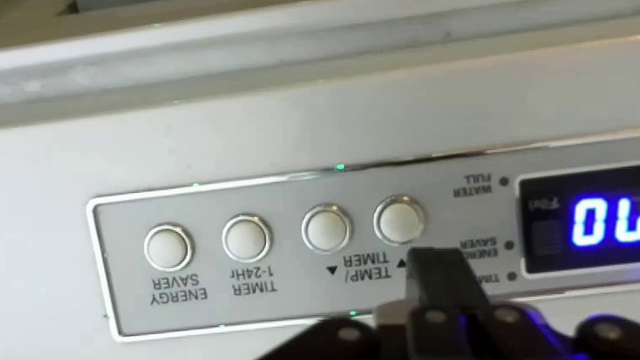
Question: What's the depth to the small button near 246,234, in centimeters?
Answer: 19.7

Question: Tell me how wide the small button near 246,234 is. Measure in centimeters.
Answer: 1.5

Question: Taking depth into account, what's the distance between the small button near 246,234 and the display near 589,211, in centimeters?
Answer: 10.6

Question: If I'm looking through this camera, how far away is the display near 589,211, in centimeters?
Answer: 18.8

